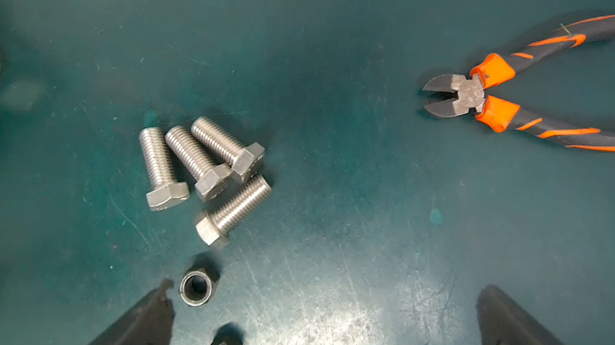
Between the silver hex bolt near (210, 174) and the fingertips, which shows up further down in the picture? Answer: the fingertips
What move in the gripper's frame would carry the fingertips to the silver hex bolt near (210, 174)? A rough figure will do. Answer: 7 cm to the left, 3 cm down, 11 cm forward
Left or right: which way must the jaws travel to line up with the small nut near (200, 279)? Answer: left
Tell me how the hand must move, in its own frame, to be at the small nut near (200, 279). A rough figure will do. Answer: 8 cm to the left, 10 cm down, 9 cm forward
